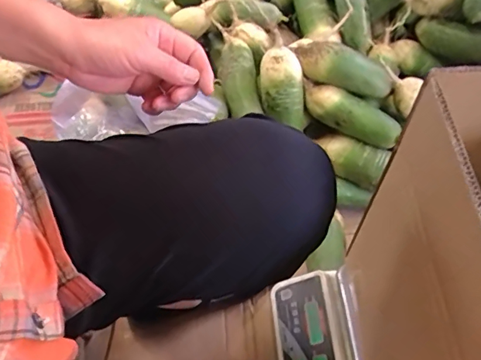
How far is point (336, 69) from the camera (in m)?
0.708
